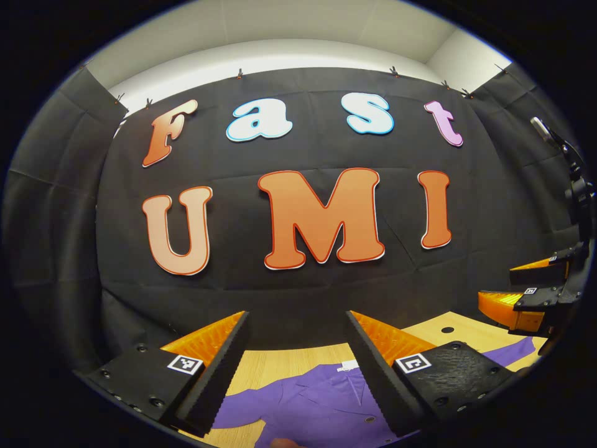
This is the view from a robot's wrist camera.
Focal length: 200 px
Relative to the camera, the spot at pixel (188, 343) sits at a depth of 8.3 centimetres.
The distance between the camera and the spot at pixel (434, 167) comes out to 62.7 centimetres.
A string stretched from the spot at pixel (434, 167) to the spot at pixel (183, 204) would measure 96.7 centimetres.
